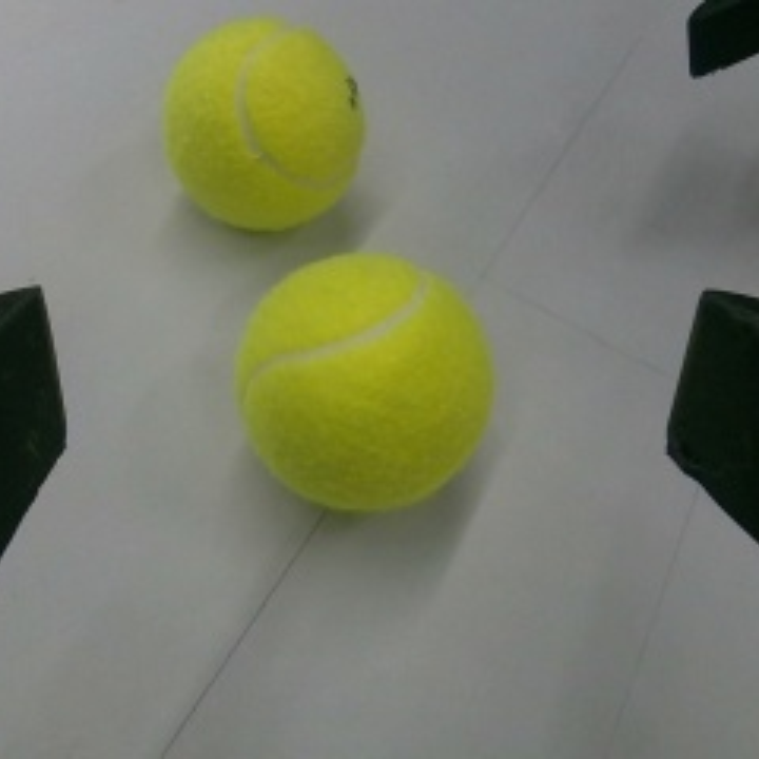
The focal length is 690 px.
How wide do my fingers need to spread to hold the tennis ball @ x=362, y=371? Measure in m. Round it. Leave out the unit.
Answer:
0.06
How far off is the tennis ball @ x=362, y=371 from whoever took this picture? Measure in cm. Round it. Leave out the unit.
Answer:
15
